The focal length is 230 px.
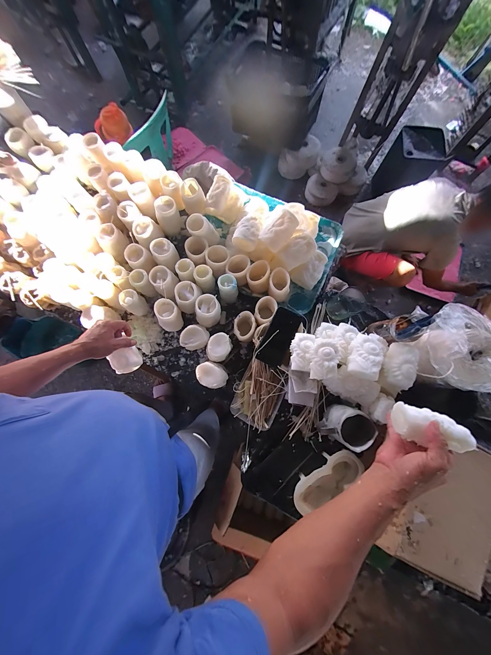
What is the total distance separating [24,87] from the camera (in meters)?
0.755

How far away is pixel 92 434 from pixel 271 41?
88.45 inches

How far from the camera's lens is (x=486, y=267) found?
1.454 meters

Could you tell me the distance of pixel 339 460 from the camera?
0.564 metres

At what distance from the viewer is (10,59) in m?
0.678

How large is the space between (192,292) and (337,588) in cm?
62.2

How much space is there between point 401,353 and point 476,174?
1837mm

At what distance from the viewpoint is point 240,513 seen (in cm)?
114.3

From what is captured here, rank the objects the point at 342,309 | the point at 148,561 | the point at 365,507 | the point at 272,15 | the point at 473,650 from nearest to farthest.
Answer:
the point at 148,561 < the point at 365,507 < the point at 342,309 < the point at 473,650 < the point at 272,15

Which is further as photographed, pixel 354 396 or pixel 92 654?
pixel 354 396

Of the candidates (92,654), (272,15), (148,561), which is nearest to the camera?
(92,654)

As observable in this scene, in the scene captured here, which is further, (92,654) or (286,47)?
(286,47)

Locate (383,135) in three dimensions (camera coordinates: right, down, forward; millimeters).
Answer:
(796, -1107, 1348)

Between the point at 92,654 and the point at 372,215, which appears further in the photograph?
the point at 372,215

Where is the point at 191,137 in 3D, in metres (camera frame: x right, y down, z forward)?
(-0.355, -1.238, 1.524)

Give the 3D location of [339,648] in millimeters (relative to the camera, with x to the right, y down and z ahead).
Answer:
(427, 1464, 1066)

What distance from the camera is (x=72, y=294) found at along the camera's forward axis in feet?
2.060

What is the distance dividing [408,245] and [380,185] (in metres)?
0.625

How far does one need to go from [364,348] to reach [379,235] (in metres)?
0.846

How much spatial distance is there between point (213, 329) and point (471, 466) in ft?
2.183

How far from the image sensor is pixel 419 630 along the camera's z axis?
1.072 m

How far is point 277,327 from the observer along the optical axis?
0.619 meters

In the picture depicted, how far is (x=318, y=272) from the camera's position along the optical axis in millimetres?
692
